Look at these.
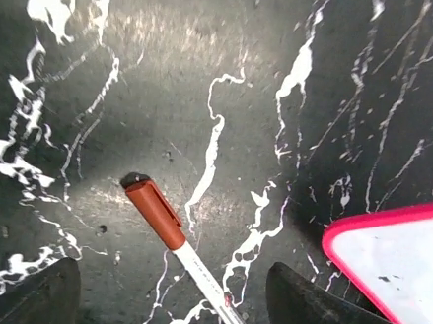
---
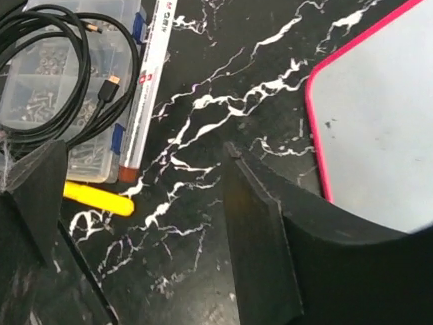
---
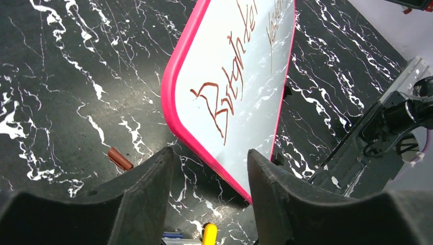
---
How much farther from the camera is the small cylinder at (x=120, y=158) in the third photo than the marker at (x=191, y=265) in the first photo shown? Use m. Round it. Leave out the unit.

0.09

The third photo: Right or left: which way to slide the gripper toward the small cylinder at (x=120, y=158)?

left

